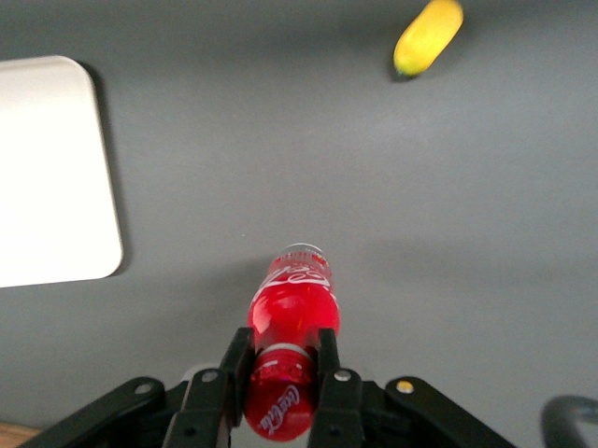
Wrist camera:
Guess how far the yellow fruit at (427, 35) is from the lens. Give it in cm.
37.2 centimeters
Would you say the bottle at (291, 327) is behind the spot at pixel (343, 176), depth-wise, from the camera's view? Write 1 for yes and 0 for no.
0
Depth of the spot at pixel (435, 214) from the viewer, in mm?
441 millimeters
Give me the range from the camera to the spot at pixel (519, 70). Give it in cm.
41.5 centimeters
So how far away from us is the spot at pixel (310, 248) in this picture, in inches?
10.5 inches
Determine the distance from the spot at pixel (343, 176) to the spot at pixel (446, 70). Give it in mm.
171 millimeters
